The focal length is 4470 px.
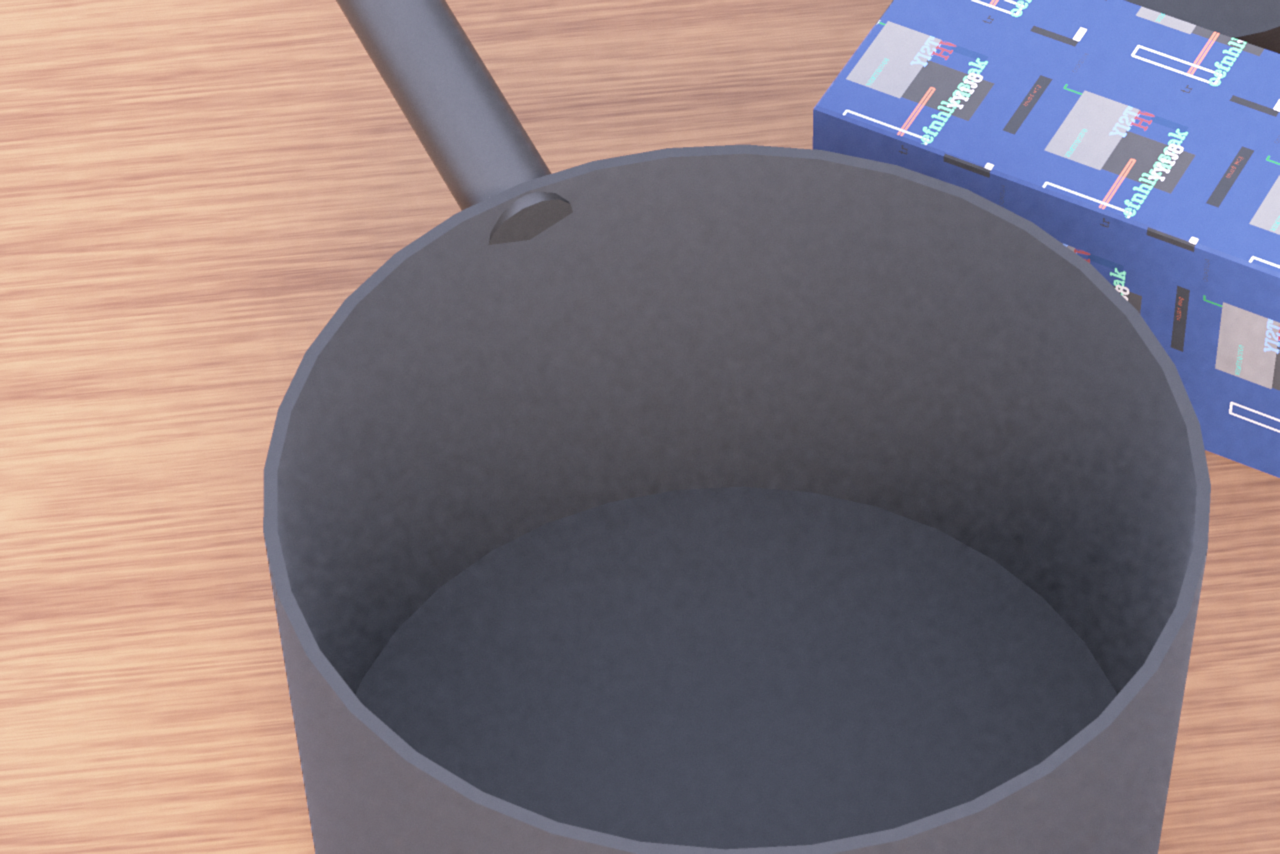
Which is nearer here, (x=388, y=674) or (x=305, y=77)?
(x=388, y=674)

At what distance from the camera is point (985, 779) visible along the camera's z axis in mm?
1029

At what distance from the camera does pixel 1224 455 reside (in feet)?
3.600

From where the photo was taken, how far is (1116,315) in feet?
3.207

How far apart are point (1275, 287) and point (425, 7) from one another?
0.686ft

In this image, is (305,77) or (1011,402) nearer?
(1011,402)

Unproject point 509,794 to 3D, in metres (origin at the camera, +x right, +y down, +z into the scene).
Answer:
(-0.030, 0.084, 1.028)

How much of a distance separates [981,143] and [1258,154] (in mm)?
66

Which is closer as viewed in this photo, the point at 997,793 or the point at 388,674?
the point at 997,793

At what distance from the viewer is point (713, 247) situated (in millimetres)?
1030

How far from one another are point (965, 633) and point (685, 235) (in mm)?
118

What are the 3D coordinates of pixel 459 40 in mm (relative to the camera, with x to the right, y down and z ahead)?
(-41, -89, 1026)

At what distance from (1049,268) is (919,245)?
37 millimetres

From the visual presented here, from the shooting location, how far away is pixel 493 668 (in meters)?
1.053

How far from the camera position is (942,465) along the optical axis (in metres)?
1.063

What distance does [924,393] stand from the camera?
1.049m

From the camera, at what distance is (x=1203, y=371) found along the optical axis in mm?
1080

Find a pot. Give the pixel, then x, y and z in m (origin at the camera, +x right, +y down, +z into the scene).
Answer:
(726, 511), at (0.021, 0.020, 1.084)
